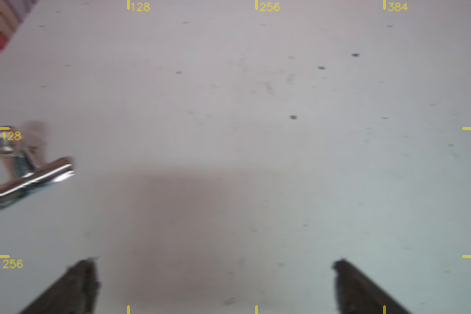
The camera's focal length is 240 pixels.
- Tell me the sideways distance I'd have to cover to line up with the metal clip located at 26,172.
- Left 14.7 centimeters
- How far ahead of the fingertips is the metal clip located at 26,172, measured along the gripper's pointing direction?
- Approx. 10.1 centimeters
